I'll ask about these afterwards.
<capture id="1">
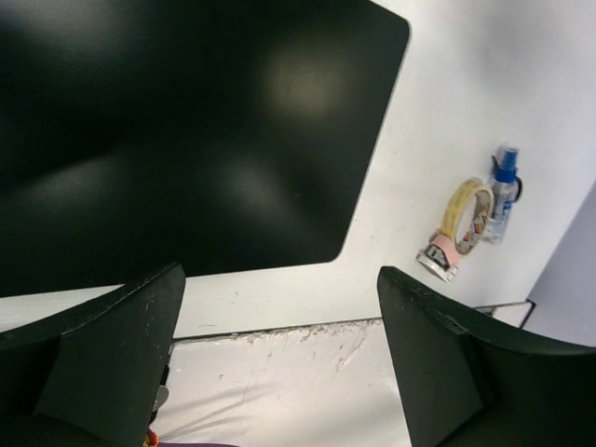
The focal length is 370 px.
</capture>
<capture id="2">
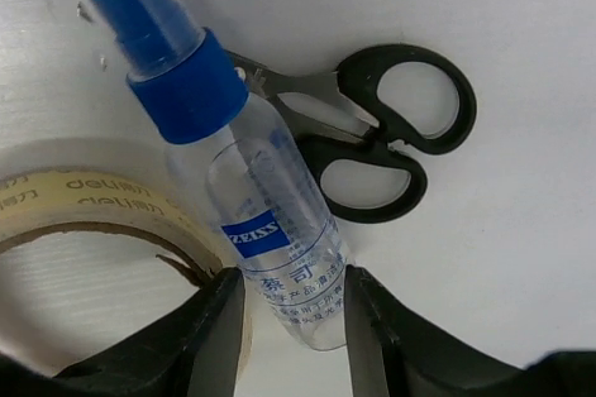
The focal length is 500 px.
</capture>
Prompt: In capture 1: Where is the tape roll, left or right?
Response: right

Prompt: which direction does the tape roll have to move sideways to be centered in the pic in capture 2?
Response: right

